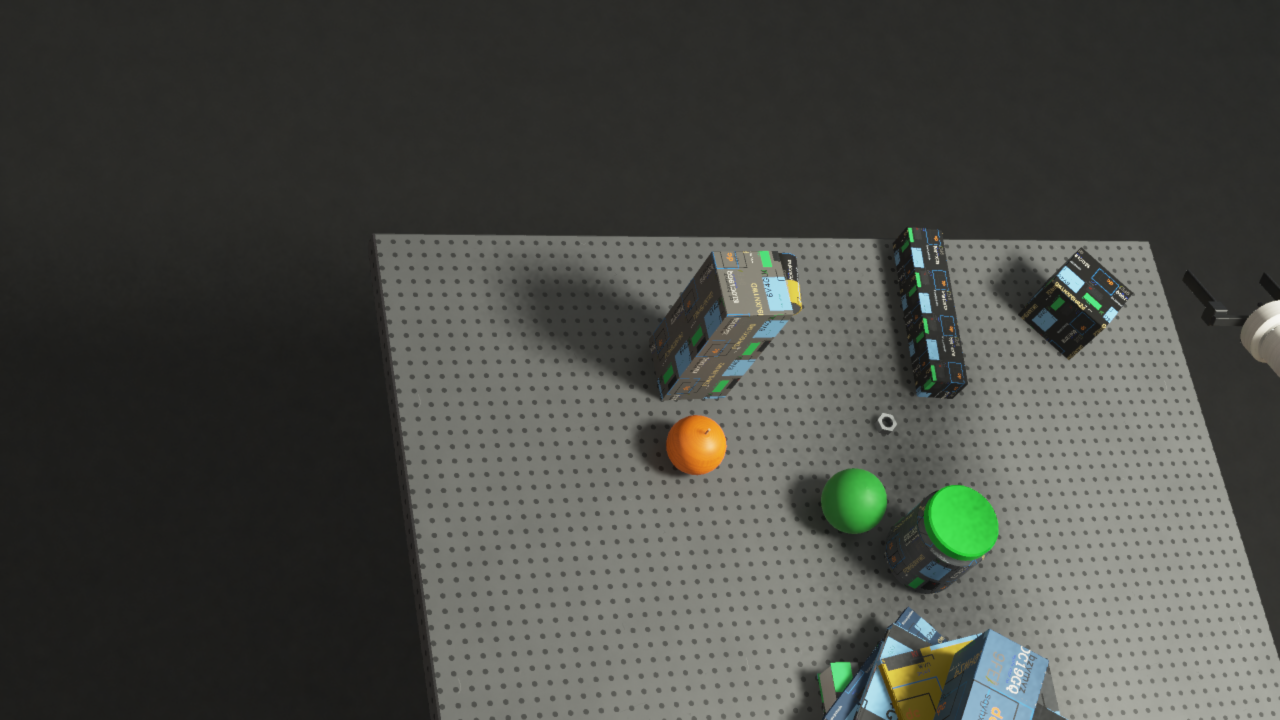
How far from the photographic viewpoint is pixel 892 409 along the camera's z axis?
2190mm

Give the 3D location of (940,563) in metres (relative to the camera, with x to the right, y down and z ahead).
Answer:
(0.298, 0.202, 2.029)

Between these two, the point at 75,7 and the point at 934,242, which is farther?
the point at 75,7

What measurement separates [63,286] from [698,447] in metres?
1.287

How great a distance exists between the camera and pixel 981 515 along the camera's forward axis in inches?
80.24

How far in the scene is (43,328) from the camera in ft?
9.525

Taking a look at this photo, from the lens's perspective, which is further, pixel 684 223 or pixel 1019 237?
pixel 1019 237

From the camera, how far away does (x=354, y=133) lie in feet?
10.563

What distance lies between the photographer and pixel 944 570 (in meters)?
2.038

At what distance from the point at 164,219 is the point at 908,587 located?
1438 millimetres

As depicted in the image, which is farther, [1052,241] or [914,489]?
[1052,241]

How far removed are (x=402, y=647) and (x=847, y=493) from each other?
101.0cm

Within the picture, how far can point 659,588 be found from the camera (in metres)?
2.004

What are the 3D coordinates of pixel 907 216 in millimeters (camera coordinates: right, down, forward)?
(458, -246, 3507)

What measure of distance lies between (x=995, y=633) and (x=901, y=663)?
0.323 ft

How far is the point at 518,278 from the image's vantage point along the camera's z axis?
211.2 centimetres

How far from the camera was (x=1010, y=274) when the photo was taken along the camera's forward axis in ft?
7.636

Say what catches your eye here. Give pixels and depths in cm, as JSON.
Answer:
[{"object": "box", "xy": [720, 324], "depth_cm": 195.8}]
